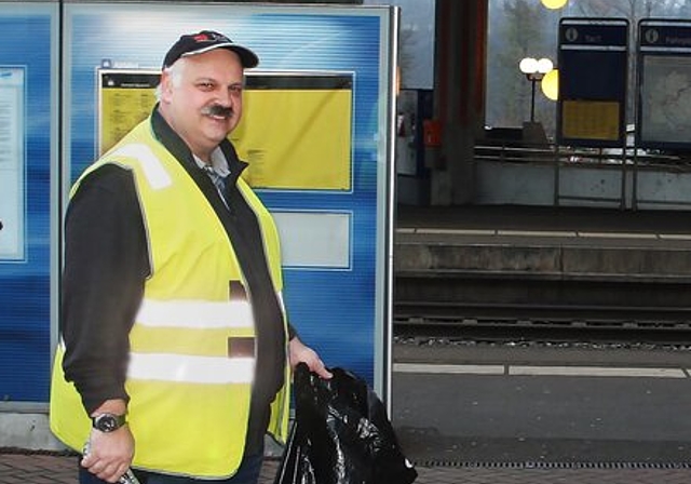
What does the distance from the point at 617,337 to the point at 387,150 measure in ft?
17.9

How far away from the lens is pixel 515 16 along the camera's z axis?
24484 mm

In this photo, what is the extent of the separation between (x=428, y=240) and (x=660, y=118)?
6155 mm

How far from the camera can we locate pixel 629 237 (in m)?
14.8

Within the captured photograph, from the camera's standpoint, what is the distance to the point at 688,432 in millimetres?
6961

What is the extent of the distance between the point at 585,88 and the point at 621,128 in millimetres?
707

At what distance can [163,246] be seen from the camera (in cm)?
273

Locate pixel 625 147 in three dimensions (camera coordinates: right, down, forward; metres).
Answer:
(3.77, -1.27, 18.56)

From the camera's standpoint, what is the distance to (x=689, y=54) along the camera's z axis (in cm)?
1792

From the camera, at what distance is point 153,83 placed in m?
5.83

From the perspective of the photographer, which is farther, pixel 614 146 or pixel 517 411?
pixel 614 146

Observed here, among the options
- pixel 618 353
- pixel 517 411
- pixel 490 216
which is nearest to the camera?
pixel 517 411

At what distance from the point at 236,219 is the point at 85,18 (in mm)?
3201

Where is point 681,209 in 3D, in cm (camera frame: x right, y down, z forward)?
(466, -46, 1916)

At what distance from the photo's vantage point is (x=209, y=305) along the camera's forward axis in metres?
2.78

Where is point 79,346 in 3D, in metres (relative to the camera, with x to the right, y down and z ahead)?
(-0.52, 0.20, 2.69)

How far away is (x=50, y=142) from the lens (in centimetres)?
600

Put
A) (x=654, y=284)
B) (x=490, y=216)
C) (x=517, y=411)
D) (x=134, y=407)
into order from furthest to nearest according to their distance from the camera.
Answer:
(x=490, y=216) > (x=654, y=284) > (x=517, y=411) > (x=134, y=407)

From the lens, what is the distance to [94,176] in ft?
9.03

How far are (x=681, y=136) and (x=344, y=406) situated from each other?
16.3 meters

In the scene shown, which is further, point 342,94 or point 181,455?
point 342,94

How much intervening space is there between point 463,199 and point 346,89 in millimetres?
14260

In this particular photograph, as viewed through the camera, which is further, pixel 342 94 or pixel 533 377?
pixel 533 377
